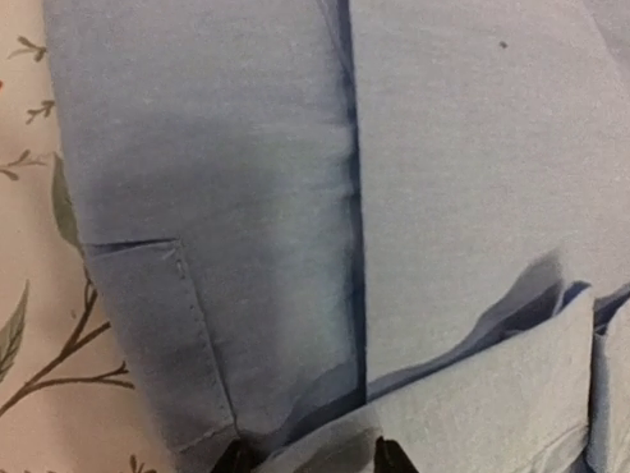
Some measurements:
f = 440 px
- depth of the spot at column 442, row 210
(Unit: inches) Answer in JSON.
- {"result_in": 4.0}
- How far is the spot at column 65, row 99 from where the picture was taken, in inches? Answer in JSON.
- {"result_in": 3.2}
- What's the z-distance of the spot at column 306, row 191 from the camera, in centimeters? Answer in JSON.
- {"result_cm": 9.3}
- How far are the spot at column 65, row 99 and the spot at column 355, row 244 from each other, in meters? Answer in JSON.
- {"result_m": 0.072}
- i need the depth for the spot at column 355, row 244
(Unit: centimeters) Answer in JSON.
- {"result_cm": 9.6}
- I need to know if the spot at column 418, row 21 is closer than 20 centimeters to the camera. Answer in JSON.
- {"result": true}
